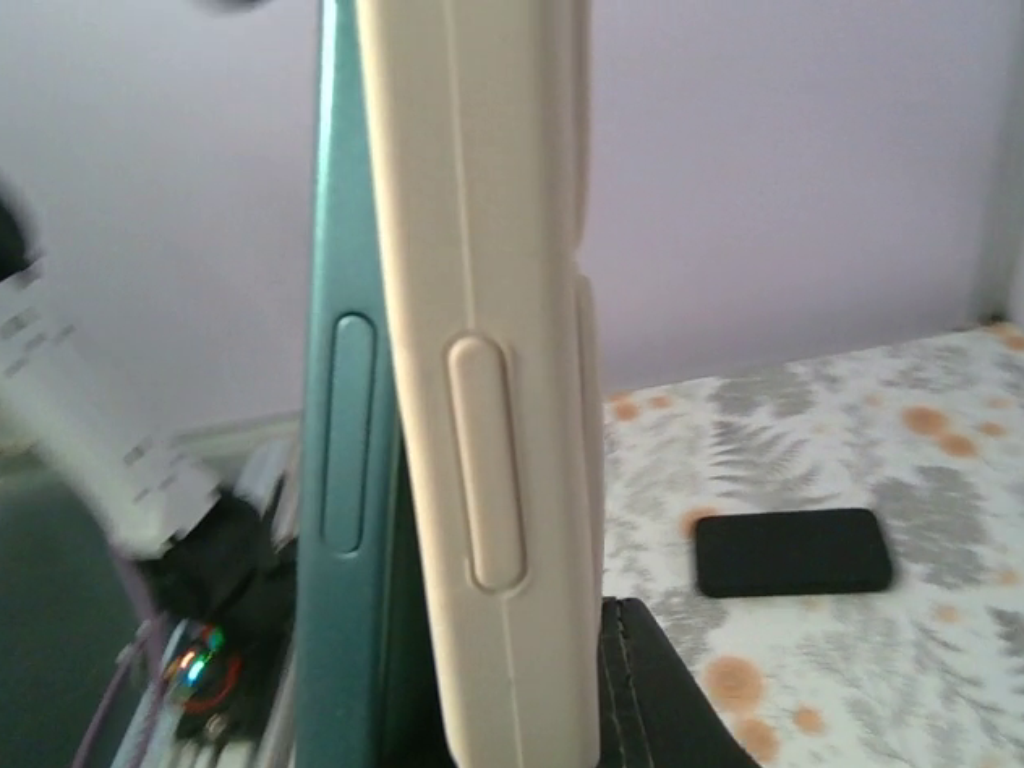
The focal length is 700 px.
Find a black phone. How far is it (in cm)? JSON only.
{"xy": [797, 551], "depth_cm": 54.8}
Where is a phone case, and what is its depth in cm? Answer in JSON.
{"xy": [473, 64], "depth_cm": 3.7}
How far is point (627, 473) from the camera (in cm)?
67.2
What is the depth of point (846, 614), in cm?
51.1
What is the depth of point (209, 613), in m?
0.52
